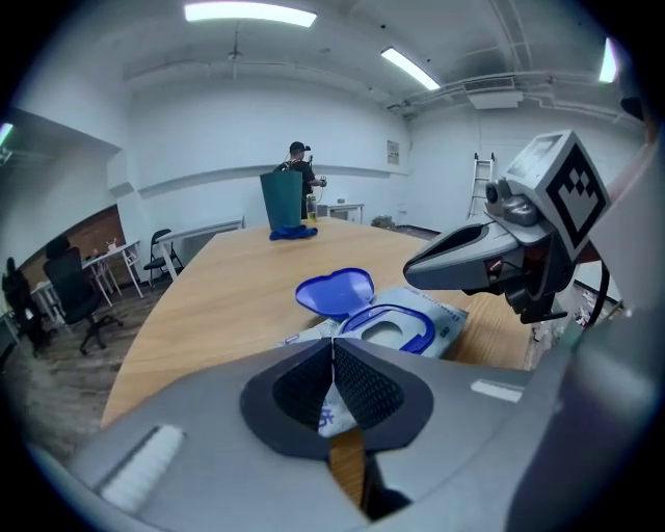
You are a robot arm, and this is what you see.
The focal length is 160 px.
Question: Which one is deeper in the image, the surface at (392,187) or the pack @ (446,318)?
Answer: The surface at (392,187)

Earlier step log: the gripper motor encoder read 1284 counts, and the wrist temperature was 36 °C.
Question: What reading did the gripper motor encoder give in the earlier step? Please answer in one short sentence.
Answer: The gripper motor encoder read 1284 counts.

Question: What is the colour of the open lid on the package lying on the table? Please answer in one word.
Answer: Blue

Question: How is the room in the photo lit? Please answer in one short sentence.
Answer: The room is brightly lit by ceiling lights.

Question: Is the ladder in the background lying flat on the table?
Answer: No, the ladder is standing upright near the wall.

